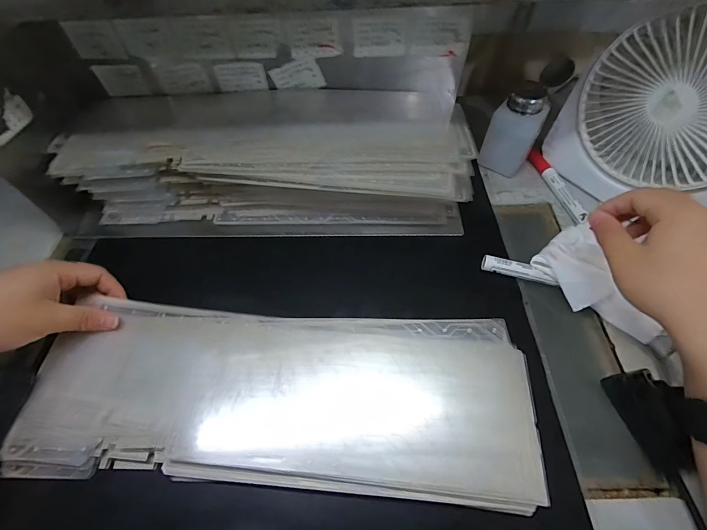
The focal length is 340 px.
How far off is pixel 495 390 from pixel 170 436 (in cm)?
26.1

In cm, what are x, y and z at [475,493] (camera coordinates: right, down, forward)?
(8.9, 16.6, 24.8)

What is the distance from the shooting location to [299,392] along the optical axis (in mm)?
284

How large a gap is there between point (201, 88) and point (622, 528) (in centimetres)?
58.9

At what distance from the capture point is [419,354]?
0.984ft

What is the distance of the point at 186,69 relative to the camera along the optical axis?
0.406 metres

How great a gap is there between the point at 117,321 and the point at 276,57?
332mm

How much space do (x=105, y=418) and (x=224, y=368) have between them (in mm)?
97

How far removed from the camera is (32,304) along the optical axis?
0.284 meters

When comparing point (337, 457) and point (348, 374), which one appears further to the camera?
point (348, 374)

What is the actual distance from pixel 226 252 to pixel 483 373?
1.082 feet

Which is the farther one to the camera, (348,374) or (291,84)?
(291,84)

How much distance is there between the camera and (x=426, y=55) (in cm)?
39.3

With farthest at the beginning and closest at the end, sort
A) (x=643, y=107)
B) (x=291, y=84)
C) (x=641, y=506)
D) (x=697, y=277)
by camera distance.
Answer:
(x=291, y=84)
(x=643, y=107)
(x=641, y=506)
(x=697, y=277)

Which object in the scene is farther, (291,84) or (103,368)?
(291,84)

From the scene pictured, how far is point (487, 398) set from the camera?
0.910ft

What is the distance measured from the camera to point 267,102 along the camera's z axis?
416 millimetres

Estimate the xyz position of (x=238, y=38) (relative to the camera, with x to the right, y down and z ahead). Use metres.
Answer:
(-0.127, -0.252, 0.379)

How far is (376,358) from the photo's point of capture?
11.76 inches

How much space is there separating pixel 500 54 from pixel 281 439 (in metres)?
0.613

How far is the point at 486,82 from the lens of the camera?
1.870 feet

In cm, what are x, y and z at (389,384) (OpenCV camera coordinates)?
(3.0, 10.0, 28.5)

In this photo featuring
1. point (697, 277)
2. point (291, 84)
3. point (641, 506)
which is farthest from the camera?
point (291, 84)
